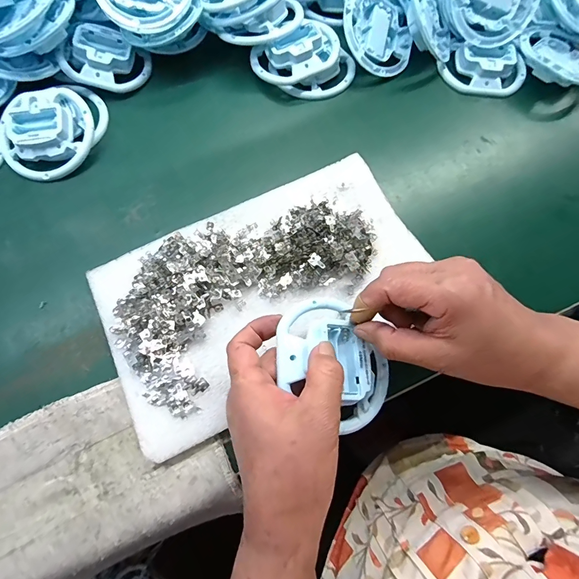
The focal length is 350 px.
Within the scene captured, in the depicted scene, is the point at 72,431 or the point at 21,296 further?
the point at 21,296

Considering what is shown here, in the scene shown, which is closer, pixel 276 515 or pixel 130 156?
pixel 276 515

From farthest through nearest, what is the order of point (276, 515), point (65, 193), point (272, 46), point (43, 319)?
1. point (272, 46)
2. point (65, 193)
3. point (43, 319)
4. point (276, 515)

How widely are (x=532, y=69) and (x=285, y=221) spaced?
37.7cm

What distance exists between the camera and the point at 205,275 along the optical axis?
31.4 cm

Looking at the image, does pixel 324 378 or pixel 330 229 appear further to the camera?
pixel 330 229

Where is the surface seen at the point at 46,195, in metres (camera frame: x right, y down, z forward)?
(-0.262, -0.102, 0.359)

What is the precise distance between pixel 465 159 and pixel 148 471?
17.71 inches

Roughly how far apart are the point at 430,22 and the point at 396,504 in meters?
0.560

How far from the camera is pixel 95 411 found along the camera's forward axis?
0.287 m

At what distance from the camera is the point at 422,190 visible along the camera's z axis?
395 mm

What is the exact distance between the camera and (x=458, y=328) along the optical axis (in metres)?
0.234

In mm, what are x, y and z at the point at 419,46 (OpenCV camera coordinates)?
(158, -299, 446)

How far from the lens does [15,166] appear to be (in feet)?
1.182

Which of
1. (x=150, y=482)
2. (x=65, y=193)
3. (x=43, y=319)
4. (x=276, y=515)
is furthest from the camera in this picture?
(x=65, y=193)

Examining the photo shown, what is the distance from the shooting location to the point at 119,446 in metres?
0.280

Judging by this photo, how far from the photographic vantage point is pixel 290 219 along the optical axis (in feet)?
1.162

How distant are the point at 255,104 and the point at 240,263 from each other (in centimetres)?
22.2

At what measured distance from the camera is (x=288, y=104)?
424 mm

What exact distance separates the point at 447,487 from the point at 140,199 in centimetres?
42.5

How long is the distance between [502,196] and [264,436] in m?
0.361

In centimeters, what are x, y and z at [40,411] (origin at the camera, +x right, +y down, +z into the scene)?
(-21.2, 10.4, 28.5)

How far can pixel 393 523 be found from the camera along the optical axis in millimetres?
343
